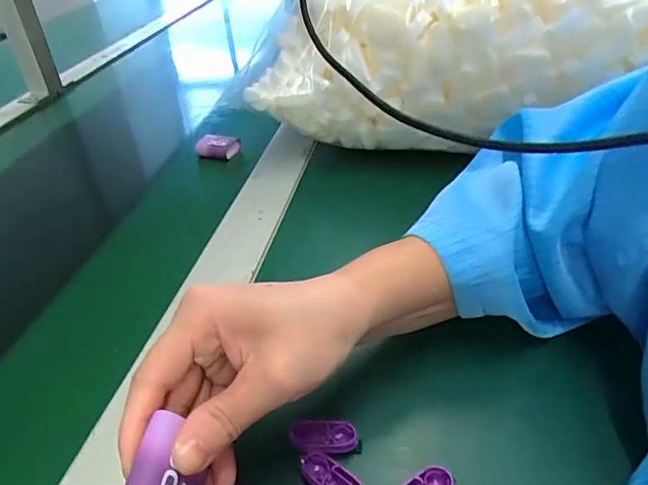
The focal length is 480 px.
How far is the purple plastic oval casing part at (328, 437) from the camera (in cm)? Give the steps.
Endpoints: (289, 436), (358, 436)
True span ≈ 3.6 cm
Span in the image = 358 - 289 = 69 px
Depth = focal length · true span / span in the image = 480 · 3.6 / 69 = 25.0 cm
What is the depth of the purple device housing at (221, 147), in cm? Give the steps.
Endpoints: (195, 144), (240, 150)
True span ≈ 5.1 cm
Span in the image = √((240 - 195)² + (150 - 144)²) = 45 px
Depth = focal length · true span / span in the image = 480 · 5.1 / 45 = 54.4 cm
